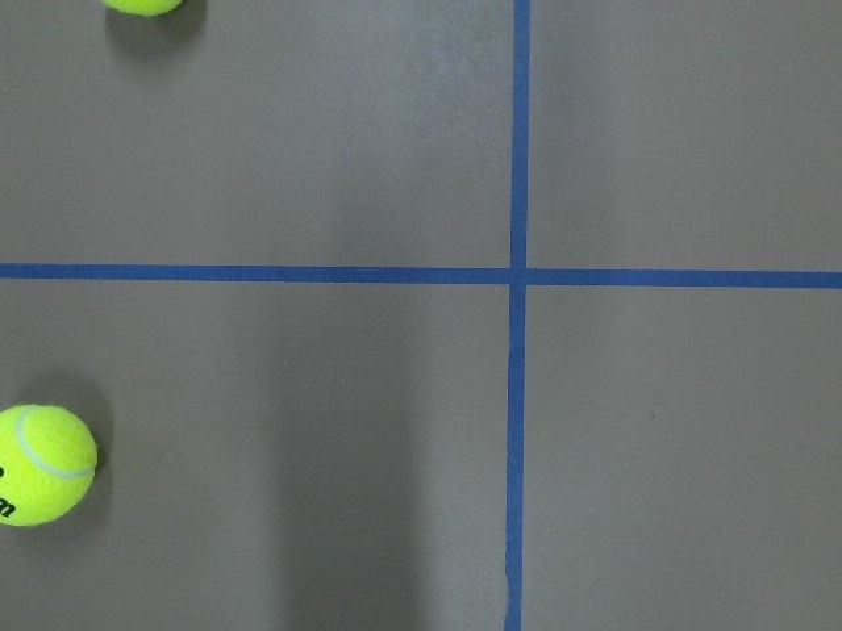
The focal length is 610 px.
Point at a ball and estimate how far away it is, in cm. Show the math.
Pixel: (48, 447)
Edge pixels: (48, 406), (48, 521)
Span in pixels = 521 - 406 = 115 px
Physical span: about 6.4 cm
Depth = focal length * physical span / span in pixels = 610 * 6.4 / 115 = 33.9 cm
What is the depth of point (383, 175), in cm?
38.6
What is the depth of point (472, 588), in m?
0.369
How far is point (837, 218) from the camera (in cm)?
36.6
